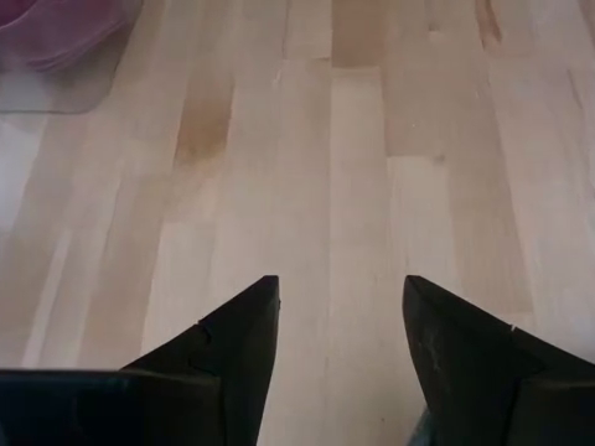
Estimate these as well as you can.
Which sits in front relative to the camera, the spot at pixel column 176, row 68 or the spot at pixel column 386, row 201?
the spot at pixel column 386, row 201

quick check: the spot at pixel column 564, row 273 or the spot at pixel column 97, row 46 closer to cam?
the spot at pixel column 564, row 273

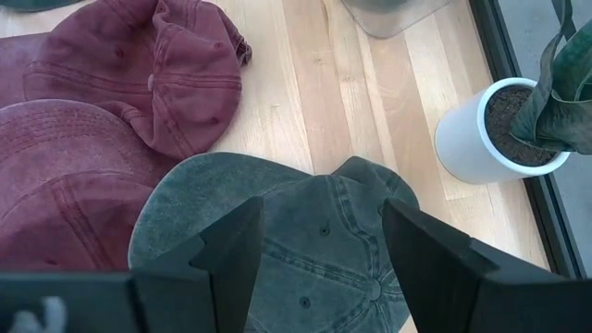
quick check: the spot at pixel column 275, row 133 or the spot at pixel column 275, row 295 closer to cam?
the spot at pixel column 275, row 295

